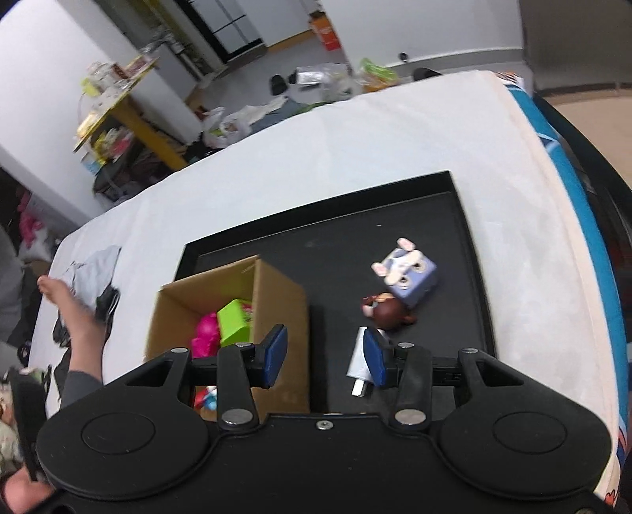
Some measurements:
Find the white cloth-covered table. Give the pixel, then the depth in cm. (316, 158), 45.8cm
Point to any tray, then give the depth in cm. (340, 254), 35.2cm
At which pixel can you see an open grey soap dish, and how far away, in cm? No open grey soap dish visible
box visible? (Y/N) Y
